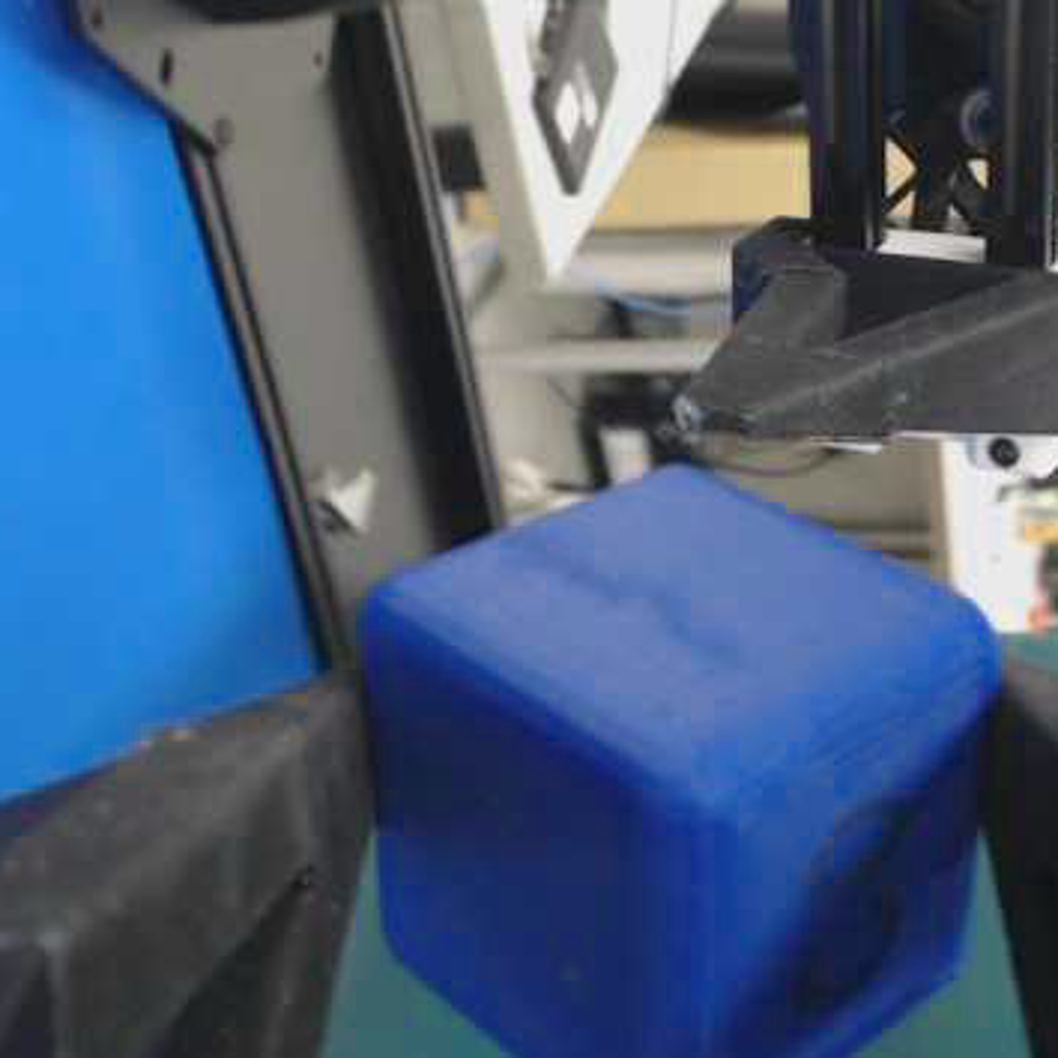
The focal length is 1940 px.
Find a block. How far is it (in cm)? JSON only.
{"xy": [676, 811], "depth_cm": 13.0}
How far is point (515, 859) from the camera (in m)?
0.145
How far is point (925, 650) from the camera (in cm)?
14.4
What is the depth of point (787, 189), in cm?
211.5
